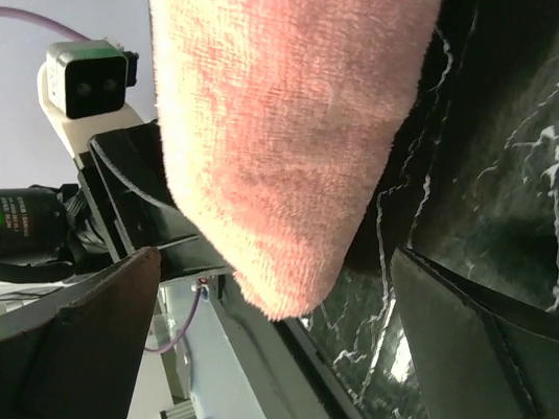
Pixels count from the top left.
point (340, 349) depth (from camera): 25.3 centimetres.
viewer distance to point (97, 389): 10.0 centimetres.
point (2, 115) distance from viewpoint: 64.0 centimetres.
point (127, 137) depth: 25.2 centimetres.
point (191, 60) distance from lens: 12.5 centimetres.
